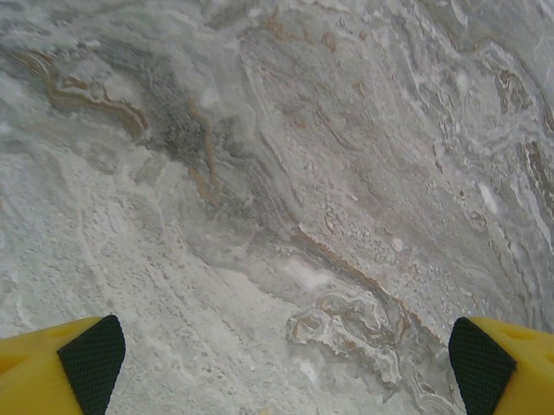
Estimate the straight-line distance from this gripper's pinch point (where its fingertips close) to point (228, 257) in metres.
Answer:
0.129

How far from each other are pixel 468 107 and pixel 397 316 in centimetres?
20.3

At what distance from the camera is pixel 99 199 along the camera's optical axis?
19.4 cm

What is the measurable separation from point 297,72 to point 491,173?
20.7cm

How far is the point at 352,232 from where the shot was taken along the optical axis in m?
0.253

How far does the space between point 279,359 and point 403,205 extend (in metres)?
0.151

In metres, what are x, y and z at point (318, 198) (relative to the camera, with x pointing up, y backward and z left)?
(0.007, -0.246, -0.027)

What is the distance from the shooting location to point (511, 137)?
1.083ft

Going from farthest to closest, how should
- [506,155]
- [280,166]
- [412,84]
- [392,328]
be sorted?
1. [506,155]
2. [412,84]
3. [392,328]
4. [280,166]

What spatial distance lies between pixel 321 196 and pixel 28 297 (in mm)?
185

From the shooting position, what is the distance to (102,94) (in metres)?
0.200

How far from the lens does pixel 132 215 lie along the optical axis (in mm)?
199

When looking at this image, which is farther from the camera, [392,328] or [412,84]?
[412,84]

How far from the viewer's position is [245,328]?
0.217 m

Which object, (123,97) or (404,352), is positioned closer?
(123,97)

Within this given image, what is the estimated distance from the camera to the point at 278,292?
0.227 meters

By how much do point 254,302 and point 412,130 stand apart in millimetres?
191

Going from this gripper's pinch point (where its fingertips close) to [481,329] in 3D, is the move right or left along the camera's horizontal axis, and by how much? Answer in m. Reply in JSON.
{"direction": "right", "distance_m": 0.046}

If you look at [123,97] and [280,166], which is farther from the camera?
[280,166]

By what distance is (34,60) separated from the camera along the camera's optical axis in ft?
0.620

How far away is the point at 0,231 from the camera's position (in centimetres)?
17.6

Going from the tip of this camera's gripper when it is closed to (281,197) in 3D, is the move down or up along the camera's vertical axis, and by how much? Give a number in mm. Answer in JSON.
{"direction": "up", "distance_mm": 42}

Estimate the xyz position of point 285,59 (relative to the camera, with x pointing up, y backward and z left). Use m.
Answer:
(0.109, -0.247, -0.003)

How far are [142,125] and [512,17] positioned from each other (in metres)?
0.386

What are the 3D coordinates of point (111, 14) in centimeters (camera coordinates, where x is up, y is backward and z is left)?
(11.9, -20.6, 10.5)

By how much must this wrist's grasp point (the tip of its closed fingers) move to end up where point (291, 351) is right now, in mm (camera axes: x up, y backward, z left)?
(-61, -133, -5)

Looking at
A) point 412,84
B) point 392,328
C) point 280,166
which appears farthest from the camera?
point 412,84
